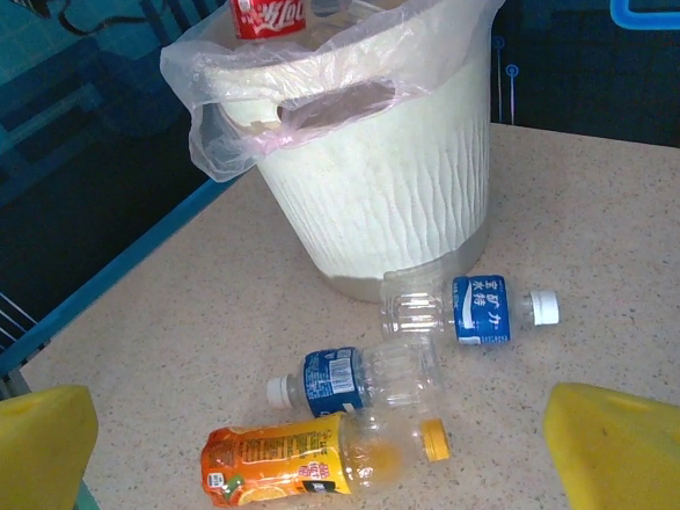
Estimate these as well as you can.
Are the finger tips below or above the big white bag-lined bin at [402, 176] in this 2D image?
below
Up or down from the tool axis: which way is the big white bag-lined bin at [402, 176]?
down
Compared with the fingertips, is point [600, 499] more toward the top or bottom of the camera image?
bottom
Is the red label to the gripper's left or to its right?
left
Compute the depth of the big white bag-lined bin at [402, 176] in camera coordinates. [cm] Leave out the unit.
37.7
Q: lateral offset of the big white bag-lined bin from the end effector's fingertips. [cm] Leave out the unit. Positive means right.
7.3
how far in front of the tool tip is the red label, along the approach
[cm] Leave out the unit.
30.8
